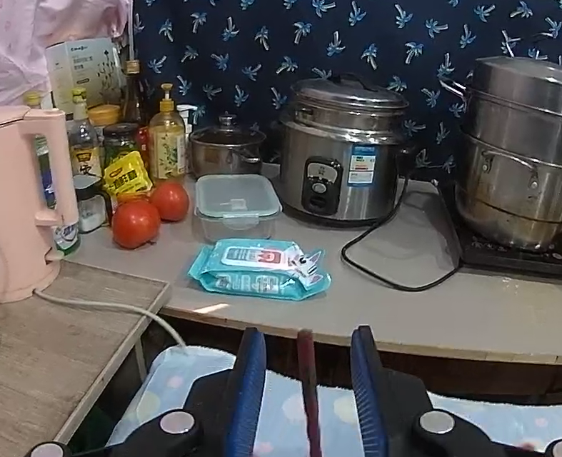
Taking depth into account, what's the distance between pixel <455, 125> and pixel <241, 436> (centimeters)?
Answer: approx. 107 centimeters
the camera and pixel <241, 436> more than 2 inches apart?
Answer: yep
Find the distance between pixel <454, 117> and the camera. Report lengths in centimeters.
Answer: approx. 99 centimeters
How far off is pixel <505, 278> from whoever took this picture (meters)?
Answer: approx. 0.71 meters
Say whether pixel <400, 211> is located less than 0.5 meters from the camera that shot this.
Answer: nope
